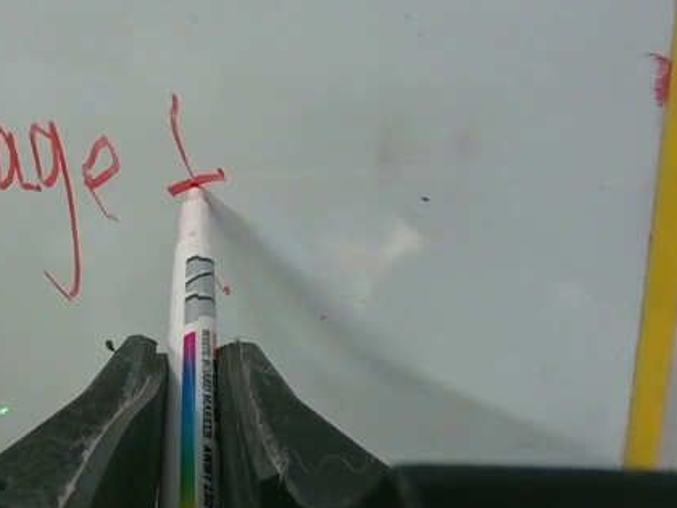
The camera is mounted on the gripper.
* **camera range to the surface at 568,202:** 0.154 metres
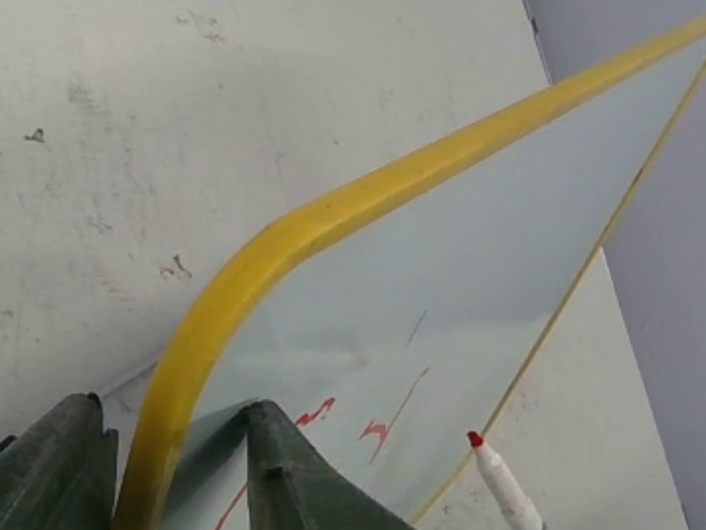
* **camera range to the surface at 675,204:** 0.957 metres
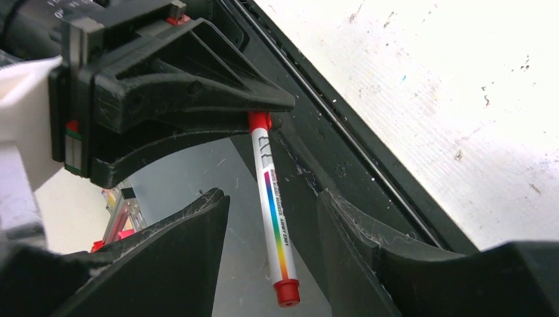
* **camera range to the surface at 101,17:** 0.115 metres
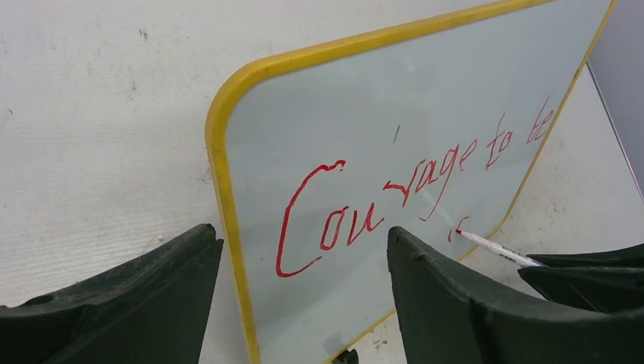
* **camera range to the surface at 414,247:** 0.115 metres
